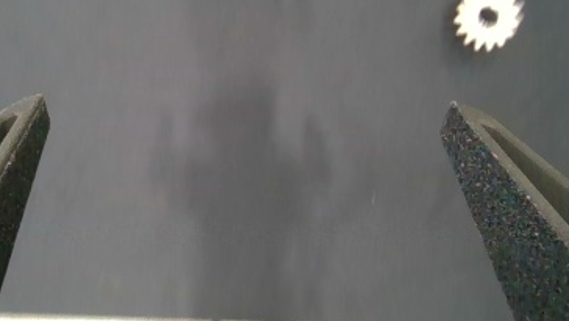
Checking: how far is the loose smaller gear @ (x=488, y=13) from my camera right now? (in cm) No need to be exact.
37 cm.

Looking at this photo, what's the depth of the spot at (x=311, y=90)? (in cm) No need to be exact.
39 cm.

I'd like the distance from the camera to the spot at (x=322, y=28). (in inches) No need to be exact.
15 in.

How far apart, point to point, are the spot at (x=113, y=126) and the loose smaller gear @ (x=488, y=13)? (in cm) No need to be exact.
28 cm.

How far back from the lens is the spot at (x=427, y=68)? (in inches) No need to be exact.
15 in.

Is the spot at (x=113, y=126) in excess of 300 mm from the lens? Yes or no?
Yes.

